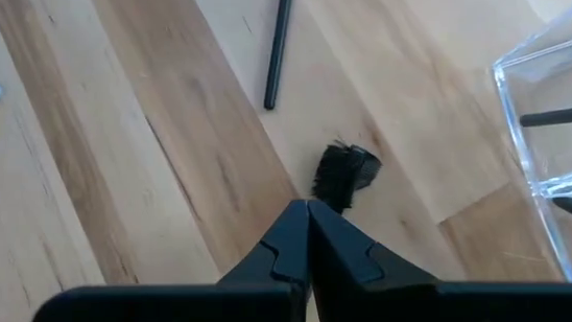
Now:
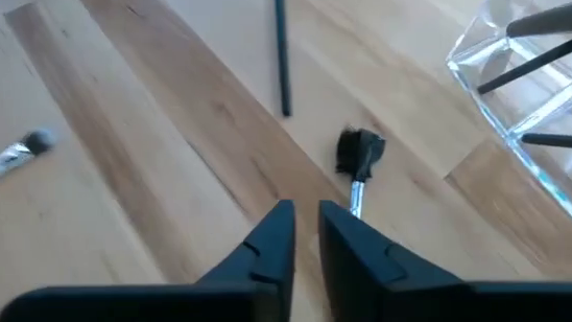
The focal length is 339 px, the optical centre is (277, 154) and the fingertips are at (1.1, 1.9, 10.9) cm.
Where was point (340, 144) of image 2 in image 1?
[324, 159]
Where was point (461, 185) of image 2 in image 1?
[457, 236]
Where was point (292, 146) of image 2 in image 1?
[268, 150]
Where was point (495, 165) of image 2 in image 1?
[507, 218]
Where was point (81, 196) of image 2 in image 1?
[24, 166]
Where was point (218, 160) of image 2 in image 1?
[179, 151]
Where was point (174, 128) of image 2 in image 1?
[136, 100]
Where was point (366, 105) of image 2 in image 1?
[371, 110]
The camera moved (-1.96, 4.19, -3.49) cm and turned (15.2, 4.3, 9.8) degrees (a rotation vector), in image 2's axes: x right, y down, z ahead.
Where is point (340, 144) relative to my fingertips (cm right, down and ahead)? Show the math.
Same point in image 1: (324, 159)
Lens distortion: small
With the camera's turn undone = (324, 159) rotated by (-15.2, -4.3, -9.8) degrees = (308, 244)
Disparity in y = 244 - 144 = 100 px
Pixels from centre = 244 - 154 = 90 px
Depth = (focal length × move down - pixels from centre × move ahead) / disparity = (339 × 4.19 - 90 × (-3.49)) / 100 = (1420.41 - (-314.1)) / 100 = 1734.51 / 100 = 17.3 cm
Right of the camera = (x - centre x) × depth / focal length = (340 - 277) × 17.3 / 339 = 3.2 cm
Down from the camera = (y - centre y) × depth / focal length = (144 - 154) × 17.3 / 339 = -0.5 cm
From the fingertips = (right, down, depth) - fingertips = (3.2, -0.5, 17.3) - (1.1, 1.9, 10.9) = (2.1, -2.4, 6.4) cm
Would closing now pinch that exact spot? no
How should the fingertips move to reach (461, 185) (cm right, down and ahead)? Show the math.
Same point in image 1: (457, 236)
Lens distortion: small
With the camera's turn undone = (457, 236) rotated by (-15.2, -4.3, -9.8) degrees = (460, 301)
Disparity in y = 301 - 185 = 116 px
Pixels from centre = 301 - 154 = 147 px
Depth = (focal length × move down - pixels from centre × move ahead) / disparity = (339 × 4.19 - 147 × (-3.49)) / 116 = (1420.41 - (-513.03)) / 116 = 1933.44 / 116 = 16.7 cm
Right of the camera = (x - centre x) × depth / focal length = (461 - 277) × 16.7 / 339 = 9.1 cm
Down from the camera = (y - centre y) × depth / focal length = (185 - 154) × 16.7 / 339 = 1.5 cm
From the fingertips = (right, down, depth) - fingertips = (9.1, 1.5, 16.7) - (1.1, 1.9, 10.9) = (8.0, -0.4, 5.8) cm
Would closing now pinch that exact spot? no
